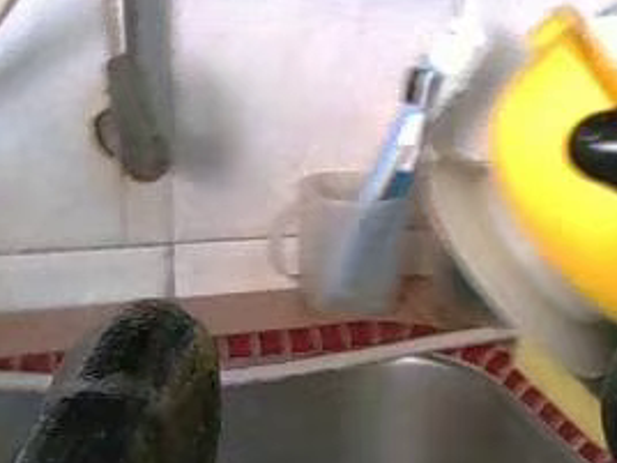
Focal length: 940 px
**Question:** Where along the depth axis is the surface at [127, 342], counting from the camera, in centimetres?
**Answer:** Looks like 9 cm.

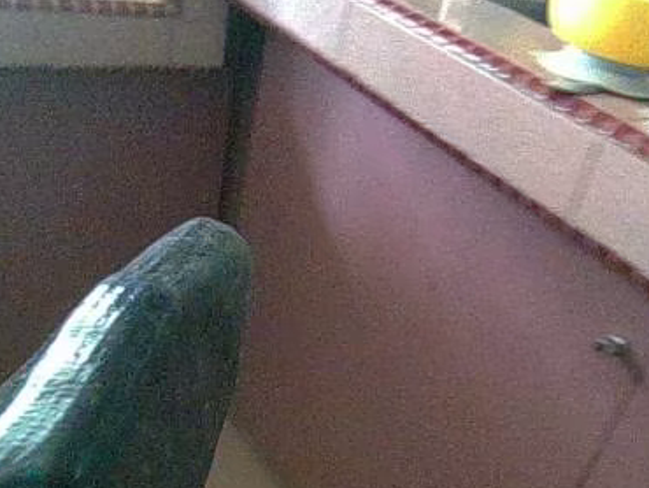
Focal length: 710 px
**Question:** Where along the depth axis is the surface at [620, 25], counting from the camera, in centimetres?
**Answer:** Looks like 45 cm.

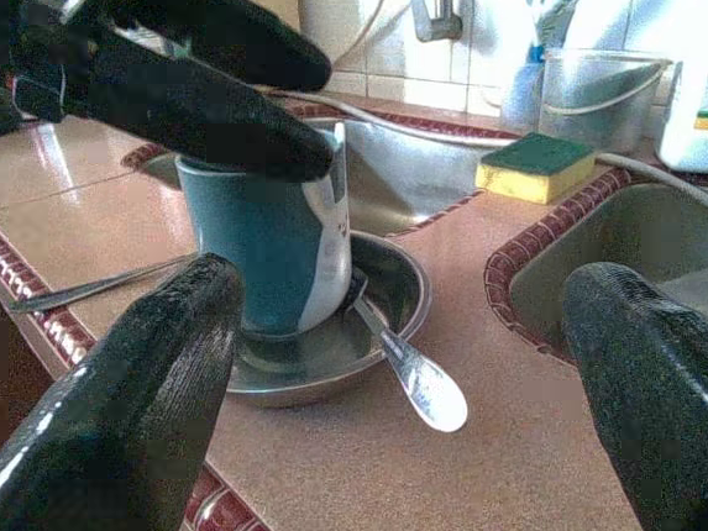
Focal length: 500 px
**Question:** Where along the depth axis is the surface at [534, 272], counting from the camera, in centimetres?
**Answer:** Looks like 35 cm.

